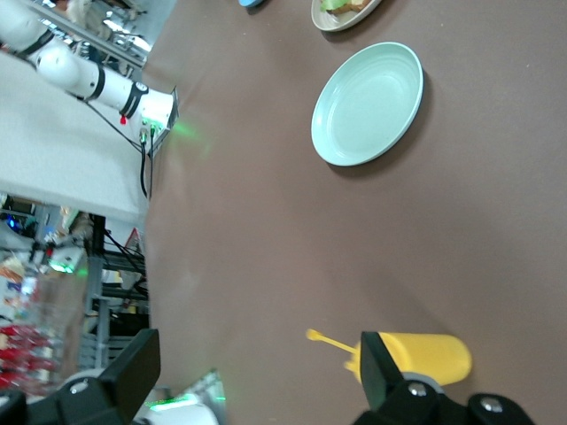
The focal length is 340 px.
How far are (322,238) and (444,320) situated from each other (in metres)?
0.217

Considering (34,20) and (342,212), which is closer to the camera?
(342,212)

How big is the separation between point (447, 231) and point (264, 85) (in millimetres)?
559

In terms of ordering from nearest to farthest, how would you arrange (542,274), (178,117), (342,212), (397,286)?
1. (542,274)
2. (397,286)
3. (342,212)
4. (178,117)

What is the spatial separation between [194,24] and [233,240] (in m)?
0.990

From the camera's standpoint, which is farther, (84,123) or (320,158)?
(84,123)

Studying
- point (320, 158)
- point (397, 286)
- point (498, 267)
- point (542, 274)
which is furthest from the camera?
point (320, 158)

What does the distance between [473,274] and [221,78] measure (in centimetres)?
85.1

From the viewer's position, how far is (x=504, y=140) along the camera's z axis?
0.378m

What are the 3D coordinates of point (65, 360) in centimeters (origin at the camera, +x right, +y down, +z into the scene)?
(-94.0, 62.6, 144.6)

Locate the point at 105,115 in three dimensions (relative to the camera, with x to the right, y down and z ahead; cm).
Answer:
(-66.3, -36.3, 125.3)

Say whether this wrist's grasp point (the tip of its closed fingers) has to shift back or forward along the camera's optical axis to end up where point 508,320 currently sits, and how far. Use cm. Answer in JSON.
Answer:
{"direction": "forward", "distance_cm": 17.0}

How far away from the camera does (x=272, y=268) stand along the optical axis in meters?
0.607

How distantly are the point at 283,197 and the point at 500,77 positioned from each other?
0.375 meters

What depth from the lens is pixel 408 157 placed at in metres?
0.463

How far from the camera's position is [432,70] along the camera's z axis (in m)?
0.469

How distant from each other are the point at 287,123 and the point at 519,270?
0.482m

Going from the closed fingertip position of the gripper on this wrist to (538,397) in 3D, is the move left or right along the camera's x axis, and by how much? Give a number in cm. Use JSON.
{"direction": "right", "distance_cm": 23.6}

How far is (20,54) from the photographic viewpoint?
96.0cm

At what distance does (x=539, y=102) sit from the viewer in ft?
1.187

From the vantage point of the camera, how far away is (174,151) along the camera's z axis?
109.4cm

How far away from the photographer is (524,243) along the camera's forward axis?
1.116 feet

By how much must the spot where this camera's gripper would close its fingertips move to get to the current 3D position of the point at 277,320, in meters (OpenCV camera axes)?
(-0.002, 0.116, 0.402)

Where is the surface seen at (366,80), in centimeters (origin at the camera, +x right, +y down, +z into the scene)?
(12.9, -21.5, 54.7)

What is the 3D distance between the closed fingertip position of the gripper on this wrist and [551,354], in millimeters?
293

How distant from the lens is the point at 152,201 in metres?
1.121
